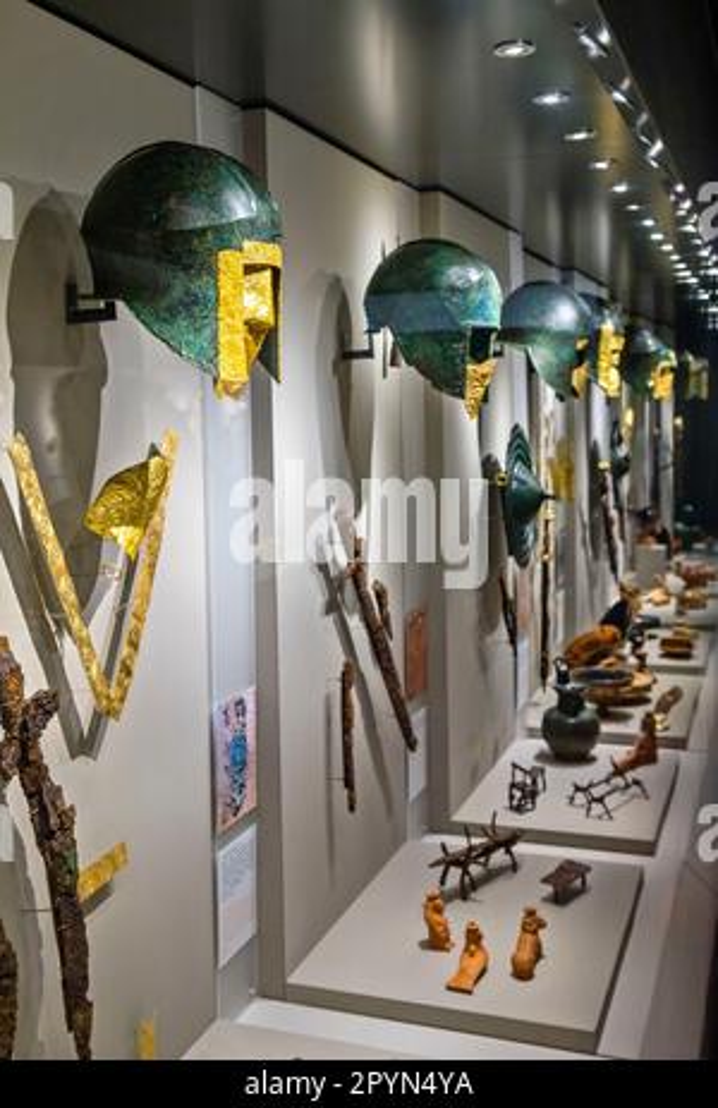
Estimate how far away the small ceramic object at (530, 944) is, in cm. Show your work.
Edge pixels: (537, 909), (518, 981)
Physical size ~ 19.6 cm
Apparent size = sqrt((537 - 518)**2 + (981 - 909)**2) = 74 px
Focal length ~ 1260 px
Distance from the camera = focal length * physical size / apparent size = 1260 * 19.6 / 74 = 333.7 cm
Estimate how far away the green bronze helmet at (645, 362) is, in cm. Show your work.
Edge pixels: (648, 327), (648, 396)
Physical size ~ 28.8 cm
Apparent size = 396 - 327 = 69 px
Distance from the camera = focal length * physical size / apparent size = 1260 * 28.8 / 69 = 525.9 cm
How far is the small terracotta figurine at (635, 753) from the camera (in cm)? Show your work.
Edge pixels: (654, 714), (612, 775)
Physical size ~ 30.0 cm
Apparent size = sqrt((654 - 612)**2 + (775 - 714)**2) = 74 px
Distance from the camera = focal length * physical size / apparent size = 1260 * 30.0 / 74 = 510.8 cm
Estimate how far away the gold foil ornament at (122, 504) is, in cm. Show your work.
Edge pixels: (154, 447), (114, 543)
Physical size ~ 20.3 cm
Apparent size = sqrt((154 - 114)**2 + (543 - 447)**2) = 104 px
Distance from the camera = focal length * physical size / apparent size = 1260 * 20.3 / 104 = 245.9 cm
